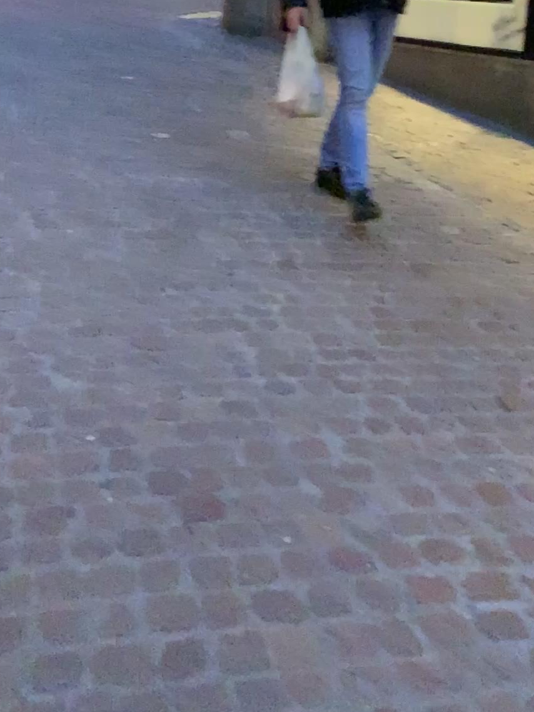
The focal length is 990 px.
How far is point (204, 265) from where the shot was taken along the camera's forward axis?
349 cm

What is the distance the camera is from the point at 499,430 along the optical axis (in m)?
2.62

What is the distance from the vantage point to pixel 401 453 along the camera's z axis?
2.44m

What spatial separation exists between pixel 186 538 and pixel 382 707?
56 centimetres

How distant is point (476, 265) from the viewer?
3776mm

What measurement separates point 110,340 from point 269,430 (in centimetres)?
67

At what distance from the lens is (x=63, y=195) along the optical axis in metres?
4.07

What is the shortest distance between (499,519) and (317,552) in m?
0.46

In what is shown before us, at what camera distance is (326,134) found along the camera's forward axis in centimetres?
399

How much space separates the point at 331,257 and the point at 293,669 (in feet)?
7.14

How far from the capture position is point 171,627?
1.80 m

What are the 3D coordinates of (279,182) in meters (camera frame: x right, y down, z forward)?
(0.06, -0.78, 4.44)

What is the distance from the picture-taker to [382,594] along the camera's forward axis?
75.9 inches

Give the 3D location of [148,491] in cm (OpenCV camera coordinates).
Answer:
(-26, 29, 219)

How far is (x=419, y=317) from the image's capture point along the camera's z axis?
10.7ft

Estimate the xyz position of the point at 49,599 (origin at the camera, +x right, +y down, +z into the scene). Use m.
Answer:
(-0.39, 0.44, 1.85)
